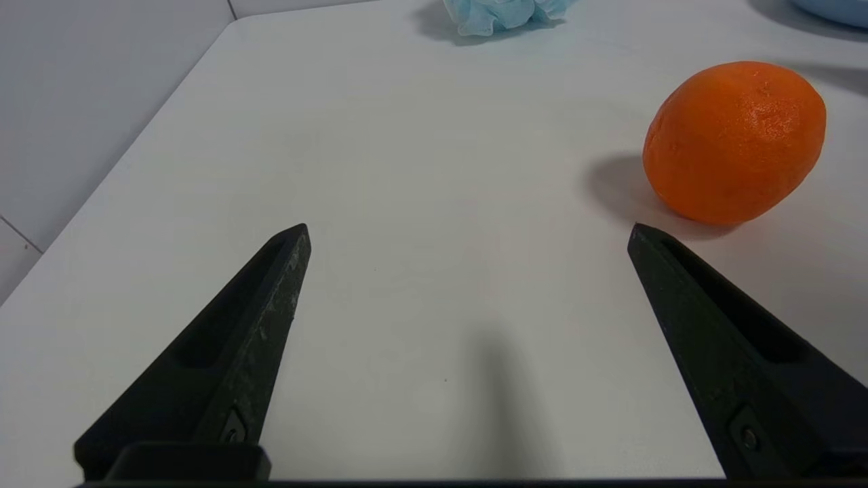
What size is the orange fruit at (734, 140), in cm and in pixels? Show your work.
Real size ≈ 6.9 cm
Opposite edges: (679, 86), (788, 194)
Size in pixels = √((788 - 679)² + (194 - 86)²) = 153 px
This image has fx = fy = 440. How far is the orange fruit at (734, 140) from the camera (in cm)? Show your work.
Depth = focal length × real size / size in pixels = 440 × 6.9 / 153 = 19.8 cm
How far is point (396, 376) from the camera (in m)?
0.190
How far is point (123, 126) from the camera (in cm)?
35.7
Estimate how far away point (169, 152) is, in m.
0.340
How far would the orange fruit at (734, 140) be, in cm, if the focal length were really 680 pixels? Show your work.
Depth = focal length × real size / size in pixels = 680 × 6.9 / 153 = 30.7 cm
